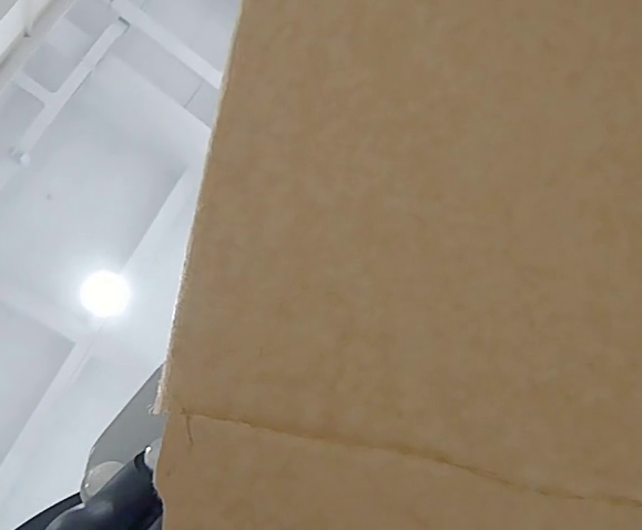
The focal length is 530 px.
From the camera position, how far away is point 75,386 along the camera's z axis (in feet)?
9.981

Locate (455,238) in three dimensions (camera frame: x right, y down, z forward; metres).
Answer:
(0.014, -0.003, 0.060)

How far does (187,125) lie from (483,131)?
3.634m

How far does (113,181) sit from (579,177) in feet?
11.455

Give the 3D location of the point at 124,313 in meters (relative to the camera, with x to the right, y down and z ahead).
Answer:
(-1.247, 0.302, 3.185)

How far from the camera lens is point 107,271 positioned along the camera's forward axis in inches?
125.32

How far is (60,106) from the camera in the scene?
311.2cm

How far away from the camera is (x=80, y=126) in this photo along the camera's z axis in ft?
10.416

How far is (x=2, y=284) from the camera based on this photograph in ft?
9.546

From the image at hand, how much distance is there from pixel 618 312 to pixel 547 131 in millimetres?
22

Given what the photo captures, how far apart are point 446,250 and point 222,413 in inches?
1.17

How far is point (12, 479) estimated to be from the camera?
2.869 meters

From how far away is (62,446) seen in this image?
2994mm

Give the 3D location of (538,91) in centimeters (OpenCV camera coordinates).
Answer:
(2.5, -2.0, 6.6)

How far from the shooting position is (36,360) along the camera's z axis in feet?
9.769

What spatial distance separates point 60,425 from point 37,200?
4.500 feet

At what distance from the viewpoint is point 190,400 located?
54mm
